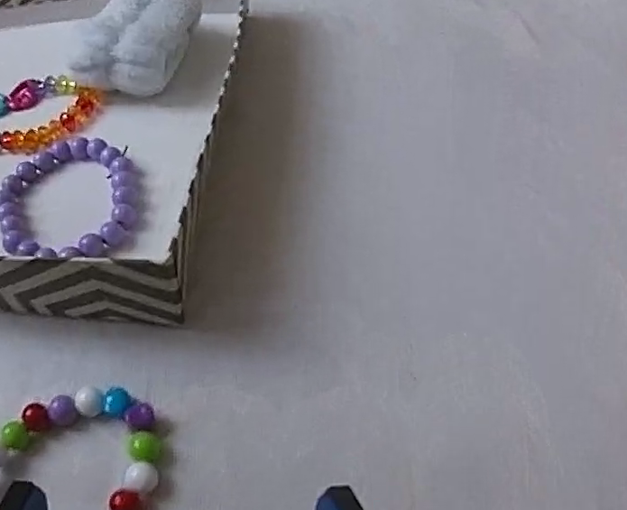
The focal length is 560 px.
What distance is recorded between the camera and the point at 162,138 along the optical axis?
23.8cm

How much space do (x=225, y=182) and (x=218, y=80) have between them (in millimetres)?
74

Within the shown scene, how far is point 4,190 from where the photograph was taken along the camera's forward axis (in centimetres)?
20.5

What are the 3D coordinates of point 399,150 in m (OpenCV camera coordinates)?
(0.039, -0.047, 0.244)

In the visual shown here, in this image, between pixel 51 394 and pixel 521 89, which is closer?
pixel 51 394

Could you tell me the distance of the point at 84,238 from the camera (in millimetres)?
190

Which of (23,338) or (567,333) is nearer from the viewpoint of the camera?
(23,338)

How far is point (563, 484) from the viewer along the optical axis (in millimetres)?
158

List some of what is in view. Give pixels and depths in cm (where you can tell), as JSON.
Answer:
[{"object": "multicolour bead bracelet", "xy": [102, 471]}, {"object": "white tablecloth", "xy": [471, 275], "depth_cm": 20.5}, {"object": "purple bead bracelet", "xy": [70, 199]}]

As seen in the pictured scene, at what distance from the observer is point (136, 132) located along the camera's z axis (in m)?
0.240

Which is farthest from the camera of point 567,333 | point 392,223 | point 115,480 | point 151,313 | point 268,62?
point 268,62

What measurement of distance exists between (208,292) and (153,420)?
0.052m

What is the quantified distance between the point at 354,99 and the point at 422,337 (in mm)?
130

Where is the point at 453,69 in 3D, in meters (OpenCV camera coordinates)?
(0.081, -0.103, 0.291)

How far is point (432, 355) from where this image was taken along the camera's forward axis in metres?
0.183

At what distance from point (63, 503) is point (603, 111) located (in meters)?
0.333

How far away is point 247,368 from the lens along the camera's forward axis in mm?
173

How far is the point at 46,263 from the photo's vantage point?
0.490 feet
